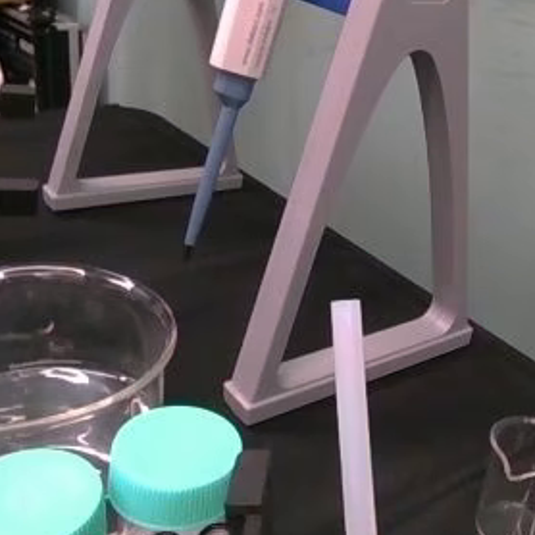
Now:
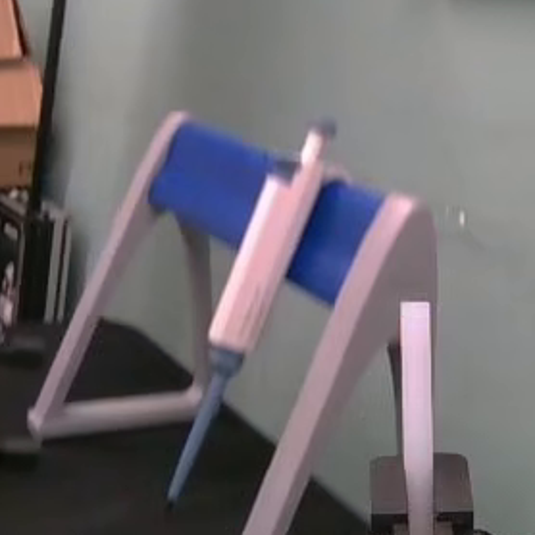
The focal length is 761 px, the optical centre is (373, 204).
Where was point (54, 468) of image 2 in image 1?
[73, 237]
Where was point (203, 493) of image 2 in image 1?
[228, 255]
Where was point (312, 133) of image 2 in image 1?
out of view
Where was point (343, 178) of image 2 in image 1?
out of view
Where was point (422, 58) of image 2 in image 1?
out of view
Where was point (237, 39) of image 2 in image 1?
out of view
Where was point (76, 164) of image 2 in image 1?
out of view
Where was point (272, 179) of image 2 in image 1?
out of view
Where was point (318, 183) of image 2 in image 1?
out of view
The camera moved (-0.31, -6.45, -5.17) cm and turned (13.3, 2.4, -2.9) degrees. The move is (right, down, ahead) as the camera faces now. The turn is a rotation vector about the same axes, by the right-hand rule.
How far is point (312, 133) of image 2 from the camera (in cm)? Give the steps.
Match in image 1: out of view, so can't triangulate
Depth ≈ 45.6 cm
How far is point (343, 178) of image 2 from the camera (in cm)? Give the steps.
Match in image 1: out of view, so can't triangulate
Depth ≈ 46.2 cm
